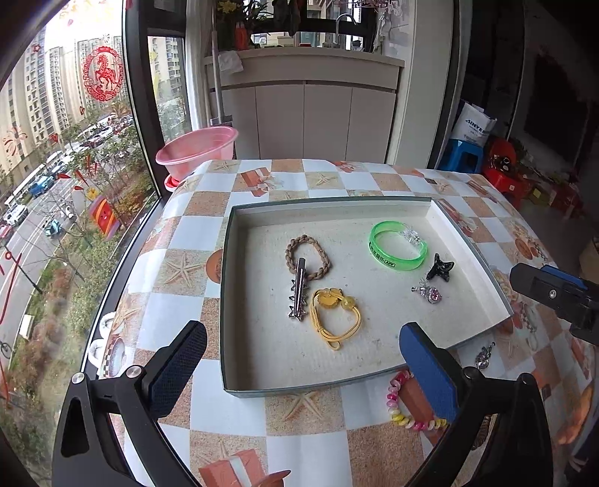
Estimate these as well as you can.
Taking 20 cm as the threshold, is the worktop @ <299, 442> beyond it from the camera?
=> No.
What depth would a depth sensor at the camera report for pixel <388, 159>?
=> 143.8 cm.
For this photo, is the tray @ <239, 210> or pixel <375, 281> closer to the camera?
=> Pixel <375, 281>.
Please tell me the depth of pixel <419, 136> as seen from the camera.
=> 119.4 cm.
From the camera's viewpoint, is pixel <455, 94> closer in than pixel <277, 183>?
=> No.
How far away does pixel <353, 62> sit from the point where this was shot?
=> 95.9 cm.
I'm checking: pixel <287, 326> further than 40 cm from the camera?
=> No.
